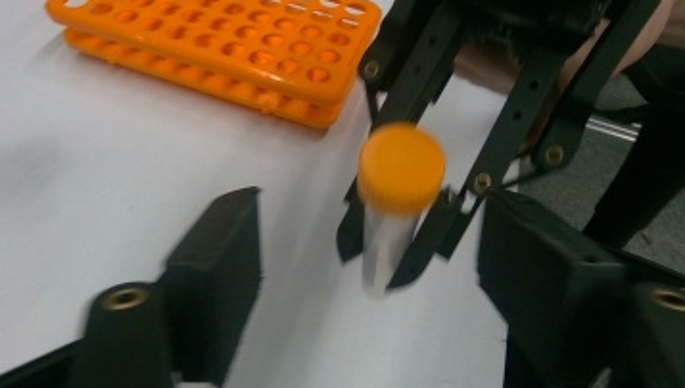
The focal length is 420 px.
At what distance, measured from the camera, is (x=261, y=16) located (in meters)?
0.33

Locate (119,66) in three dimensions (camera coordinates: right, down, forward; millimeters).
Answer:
(-188, -108, 345)

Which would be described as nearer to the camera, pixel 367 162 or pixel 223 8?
pixel 367 162

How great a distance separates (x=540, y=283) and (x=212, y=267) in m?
0.06

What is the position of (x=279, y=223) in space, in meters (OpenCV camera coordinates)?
(-0.043, 0.020, 0.283)

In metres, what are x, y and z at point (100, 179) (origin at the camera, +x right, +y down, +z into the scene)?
(-0.169, -0.010, 0.286)

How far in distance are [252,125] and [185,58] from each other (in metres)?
0.07

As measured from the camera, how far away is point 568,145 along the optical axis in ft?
0.42

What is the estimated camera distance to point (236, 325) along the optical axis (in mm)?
79

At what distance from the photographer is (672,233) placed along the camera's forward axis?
3.724 ft

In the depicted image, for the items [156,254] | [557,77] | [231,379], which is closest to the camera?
[557,77]

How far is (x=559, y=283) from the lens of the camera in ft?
0.24

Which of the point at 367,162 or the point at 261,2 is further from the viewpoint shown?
the point at 261,2

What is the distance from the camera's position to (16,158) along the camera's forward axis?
0.945ft

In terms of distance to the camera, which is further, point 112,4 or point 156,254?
point 112,4

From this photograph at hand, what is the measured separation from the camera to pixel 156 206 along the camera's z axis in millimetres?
280

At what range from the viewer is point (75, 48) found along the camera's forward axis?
335 millimetres

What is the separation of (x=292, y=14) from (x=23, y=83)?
0.22 m

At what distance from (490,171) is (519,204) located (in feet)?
0.14

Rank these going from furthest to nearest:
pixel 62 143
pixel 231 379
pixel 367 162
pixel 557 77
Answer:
pixel 62 143
pixel 231 379
pixel 557 77
pixel 367 162

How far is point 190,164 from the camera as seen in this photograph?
301 mm

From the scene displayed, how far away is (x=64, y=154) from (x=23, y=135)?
0.04 meters

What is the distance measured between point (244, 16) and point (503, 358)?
0.992 ft
